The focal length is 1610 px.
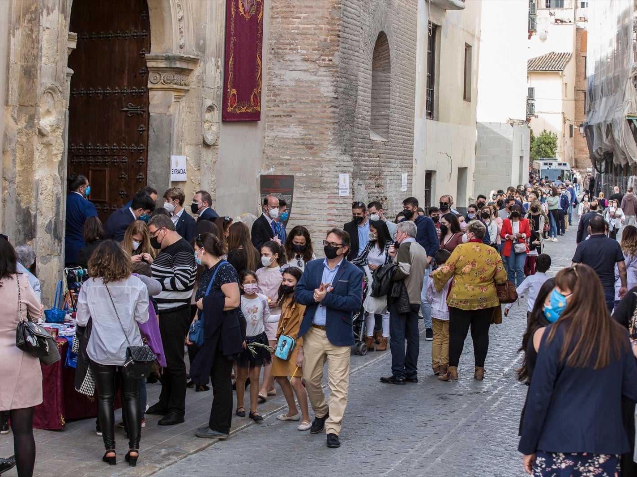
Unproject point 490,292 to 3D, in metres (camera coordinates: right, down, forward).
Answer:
(1.78, 0.56, 16.70)

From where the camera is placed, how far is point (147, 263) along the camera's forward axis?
13.8 metres

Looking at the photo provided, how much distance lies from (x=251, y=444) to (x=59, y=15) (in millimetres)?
6525

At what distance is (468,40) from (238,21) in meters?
22.7

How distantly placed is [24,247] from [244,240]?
3.28m

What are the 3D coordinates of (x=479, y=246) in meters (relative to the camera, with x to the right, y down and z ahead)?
(1.67, 0.08, 16.69)

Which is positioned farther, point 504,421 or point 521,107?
point 521,107

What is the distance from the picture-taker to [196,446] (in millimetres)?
12588

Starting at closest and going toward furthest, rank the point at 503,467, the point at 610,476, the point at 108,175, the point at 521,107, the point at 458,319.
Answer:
the point at 610,476 → the point at 503,467 → the point at 458,319 → the point at 108,175 → the point at 521,107

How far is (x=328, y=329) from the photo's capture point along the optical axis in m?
12.8

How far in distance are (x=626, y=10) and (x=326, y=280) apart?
60415 millimetres

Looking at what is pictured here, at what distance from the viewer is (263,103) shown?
26.4m

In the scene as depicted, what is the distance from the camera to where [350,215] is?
27.4 meters

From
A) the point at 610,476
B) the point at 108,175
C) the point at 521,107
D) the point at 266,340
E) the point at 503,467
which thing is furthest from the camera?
the point at 521,107

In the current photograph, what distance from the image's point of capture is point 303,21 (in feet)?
85.8

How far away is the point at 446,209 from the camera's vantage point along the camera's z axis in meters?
24.6

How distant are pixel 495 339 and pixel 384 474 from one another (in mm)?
10486

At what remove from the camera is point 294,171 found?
2662cm

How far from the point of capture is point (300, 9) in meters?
26.1

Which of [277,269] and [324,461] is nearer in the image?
[324,461]

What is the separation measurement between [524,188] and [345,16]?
25.8 meters

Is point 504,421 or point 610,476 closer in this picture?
point 610,476

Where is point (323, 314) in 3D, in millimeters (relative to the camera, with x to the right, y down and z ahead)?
(43, 609, 12970)
